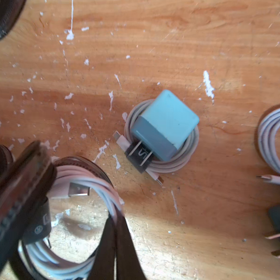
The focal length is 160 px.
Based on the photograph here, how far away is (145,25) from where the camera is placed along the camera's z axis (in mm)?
185

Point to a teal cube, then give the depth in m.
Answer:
(164,126), 0.135 m

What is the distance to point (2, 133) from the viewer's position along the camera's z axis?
175 millimetres

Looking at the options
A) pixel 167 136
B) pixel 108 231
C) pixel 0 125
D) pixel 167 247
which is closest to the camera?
pixel 108 231

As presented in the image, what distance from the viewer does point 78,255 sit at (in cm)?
15.6

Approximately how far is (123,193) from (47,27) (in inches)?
8.75

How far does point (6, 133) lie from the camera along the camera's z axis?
17.5 centimetres

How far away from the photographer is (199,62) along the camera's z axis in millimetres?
177

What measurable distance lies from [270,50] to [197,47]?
6.7cm

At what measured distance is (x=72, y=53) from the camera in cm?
18.5

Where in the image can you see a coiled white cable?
(91, 191)

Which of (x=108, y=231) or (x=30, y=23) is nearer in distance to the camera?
(x=108, y=231)

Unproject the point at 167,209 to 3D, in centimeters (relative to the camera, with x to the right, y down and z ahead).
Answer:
(2.6, 6.3, 16.1)

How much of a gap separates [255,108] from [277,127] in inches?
0.87

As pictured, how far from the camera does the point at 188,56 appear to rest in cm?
17.9

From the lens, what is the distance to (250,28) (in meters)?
0.179

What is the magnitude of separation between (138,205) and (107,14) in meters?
0.215

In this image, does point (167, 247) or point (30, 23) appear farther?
point (30, 23)

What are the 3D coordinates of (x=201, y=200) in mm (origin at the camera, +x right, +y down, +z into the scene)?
(57, 53, 161)
